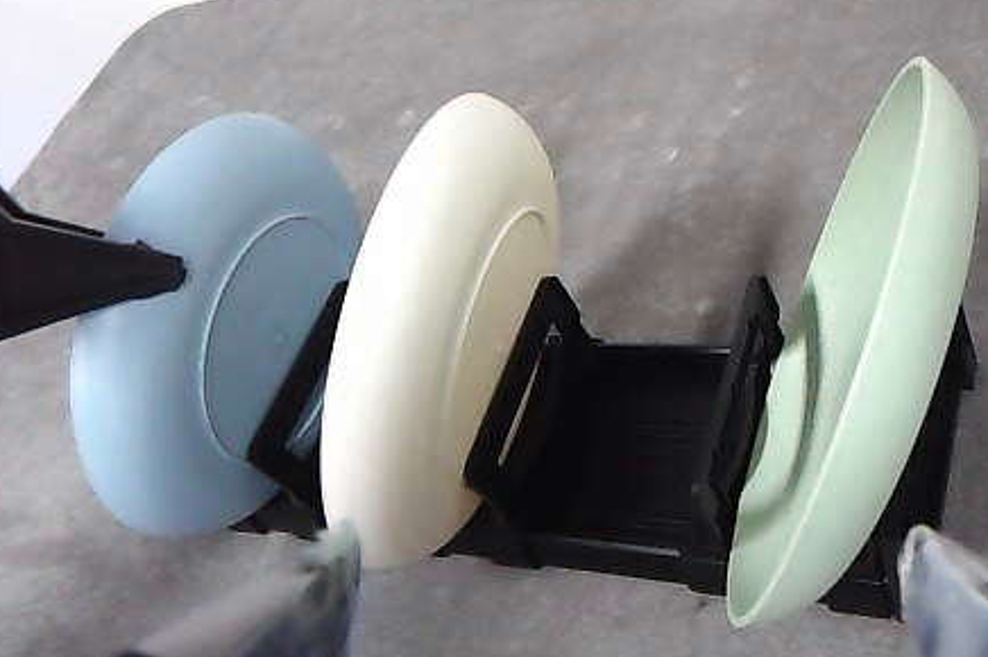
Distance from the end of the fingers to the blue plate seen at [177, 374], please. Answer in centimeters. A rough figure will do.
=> Around 34cm to the blue plate seen at [177, 374].
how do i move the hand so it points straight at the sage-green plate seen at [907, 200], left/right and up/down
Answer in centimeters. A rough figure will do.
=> The offset is 7cm right and 2cm up.
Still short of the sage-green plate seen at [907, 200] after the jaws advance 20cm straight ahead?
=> nope
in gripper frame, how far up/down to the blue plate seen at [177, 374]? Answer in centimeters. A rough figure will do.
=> Shift 8cm down.
